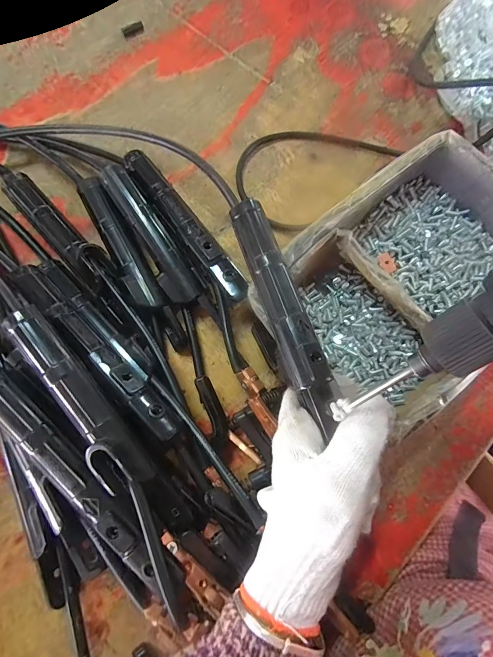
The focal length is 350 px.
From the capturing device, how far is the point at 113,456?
229mm

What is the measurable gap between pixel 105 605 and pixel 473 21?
702 millimetres

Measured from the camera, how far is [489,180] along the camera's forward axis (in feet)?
1.04

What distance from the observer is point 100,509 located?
0.23 m

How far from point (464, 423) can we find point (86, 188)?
1.398ft

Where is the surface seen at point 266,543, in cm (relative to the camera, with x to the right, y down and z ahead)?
(1.2, 12.7, 20.6)

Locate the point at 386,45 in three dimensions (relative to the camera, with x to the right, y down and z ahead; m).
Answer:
(0.172, -0.346, 0.426)

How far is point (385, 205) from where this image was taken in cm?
35.7

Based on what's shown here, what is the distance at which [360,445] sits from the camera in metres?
0.21

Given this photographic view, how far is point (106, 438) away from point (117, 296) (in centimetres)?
13.5

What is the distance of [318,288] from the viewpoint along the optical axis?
33.2 centimetres

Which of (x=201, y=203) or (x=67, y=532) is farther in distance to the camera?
(x=201, y=203)

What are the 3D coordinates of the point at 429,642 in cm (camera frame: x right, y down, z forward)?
(9.8, 16.9, 18.7)

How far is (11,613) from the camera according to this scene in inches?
10.93

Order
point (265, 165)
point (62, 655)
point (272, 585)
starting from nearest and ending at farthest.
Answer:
point (272, 585) < point (62, 655) < point (265, 165)

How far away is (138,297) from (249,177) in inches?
7.06

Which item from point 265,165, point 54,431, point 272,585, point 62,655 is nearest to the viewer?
point 272,585

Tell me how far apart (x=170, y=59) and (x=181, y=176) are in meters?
0.16

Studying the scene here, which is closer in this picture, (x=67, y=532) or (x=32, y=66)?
(x=67, y=532)

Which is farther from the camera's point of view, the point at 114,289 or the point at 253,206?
the point at 114,289

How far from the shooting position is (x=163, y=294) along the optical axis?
0.32 metres

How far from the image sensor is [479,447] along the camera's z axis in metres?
0.32

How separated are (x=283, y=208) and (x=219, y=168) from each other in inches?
3.28
